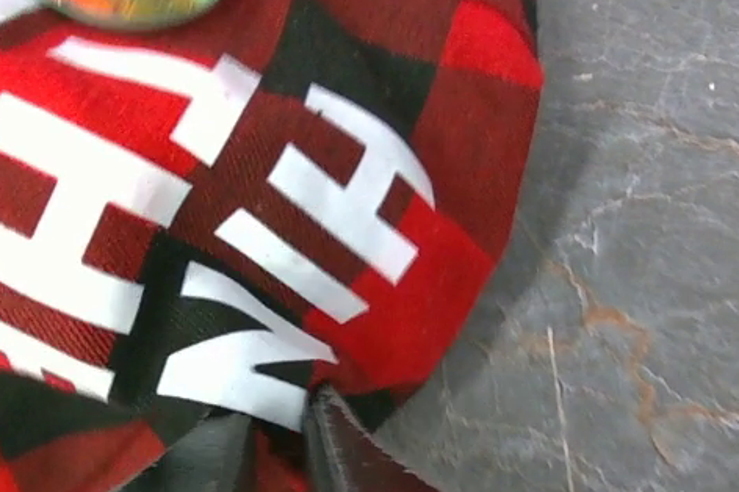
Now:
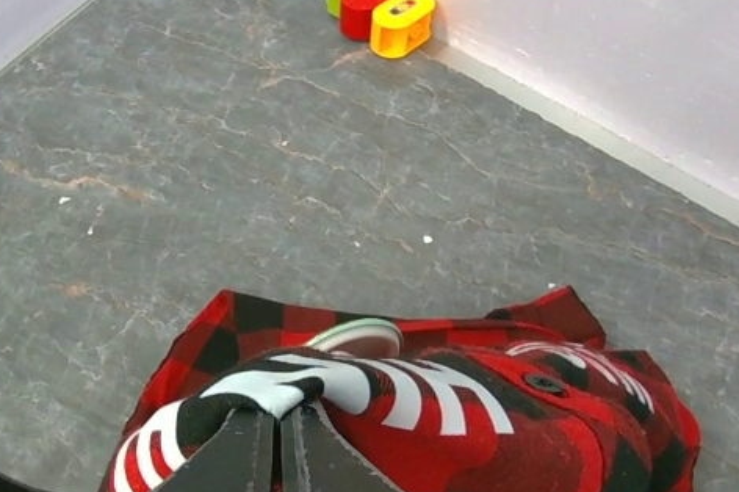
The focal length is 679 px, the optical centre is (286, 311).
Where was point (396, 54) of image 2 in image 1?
out of view
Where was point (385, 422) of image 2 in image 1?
moved
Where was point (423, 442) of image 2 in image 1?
moved
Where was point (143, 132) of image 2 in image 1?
out of view
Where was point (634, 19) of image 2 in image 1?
out of view
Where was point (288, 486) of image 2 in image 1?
on the gripper
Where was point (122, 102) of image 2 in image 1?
out of view
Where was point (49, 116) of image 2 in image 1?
out of view
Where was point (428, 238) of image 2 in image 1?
out of view
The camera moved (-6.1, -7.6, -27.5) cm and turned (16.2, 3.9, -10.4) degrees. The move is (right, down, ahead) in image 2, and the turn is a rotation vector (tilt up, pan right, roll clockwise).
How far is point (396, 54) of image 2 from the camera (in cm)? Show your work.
Same point in image 1: out of view, so can't triangulate
Estimated depth ~ 60.6 cm
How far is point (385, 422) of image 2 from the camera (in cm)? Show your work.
Same point in image 1: it moved, so can't triangulate
Estimated depth ~ 14.7 cm
